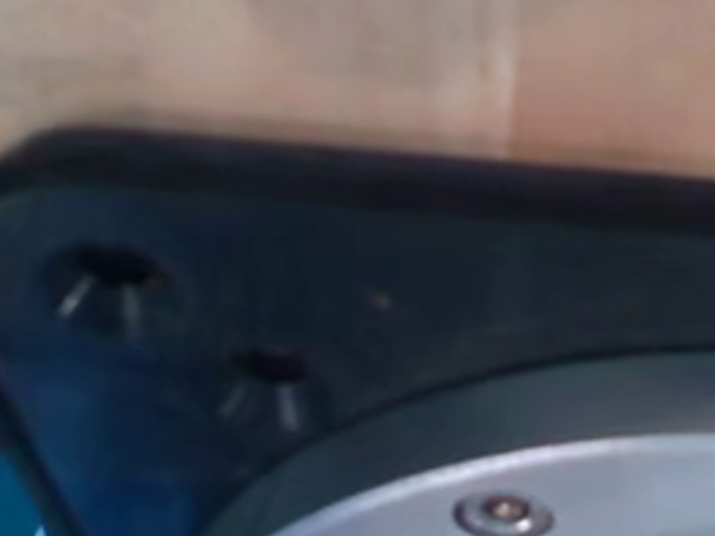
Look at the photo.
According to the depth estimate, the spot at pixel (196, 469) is 15.8 centimeters from the camera.
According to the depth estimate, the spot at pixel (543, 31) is 12.1 centimeters from the camera.
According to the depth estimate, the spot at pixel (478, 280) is 13.3 centimeters from the camera.
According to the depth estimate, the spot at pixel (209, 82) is 12.9 centimeters from the camera.
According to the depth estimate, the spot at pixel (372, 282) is 13.5 centimeters from the camera.
